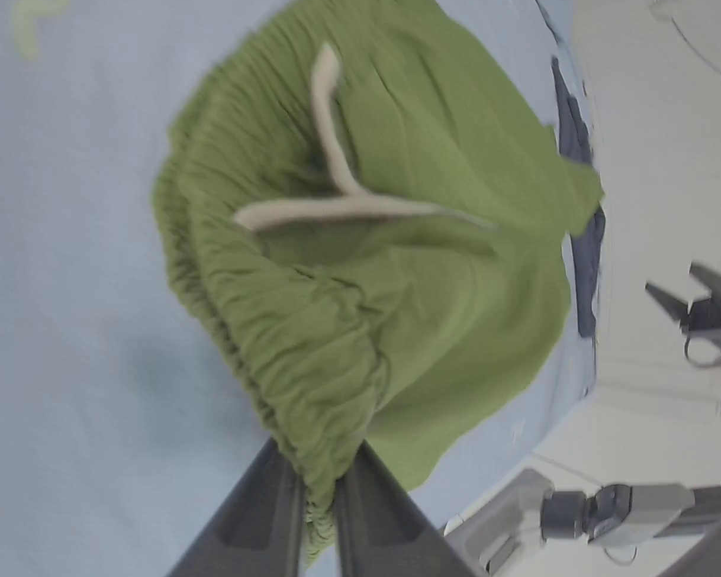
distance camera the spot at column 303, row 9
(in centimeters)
Approximately 10.8cm
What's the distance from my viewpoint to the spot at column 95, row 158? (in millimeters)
Approximately 72mm
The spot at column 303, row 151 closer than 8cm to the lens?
No
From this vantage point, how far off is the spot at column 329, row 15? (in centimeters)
Approximately 11.4cm
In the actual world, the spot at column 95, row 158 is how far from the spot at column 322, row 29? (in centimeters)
Approximately 11.2cm
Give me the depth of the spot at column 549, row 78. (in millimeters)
Approximately 480mm
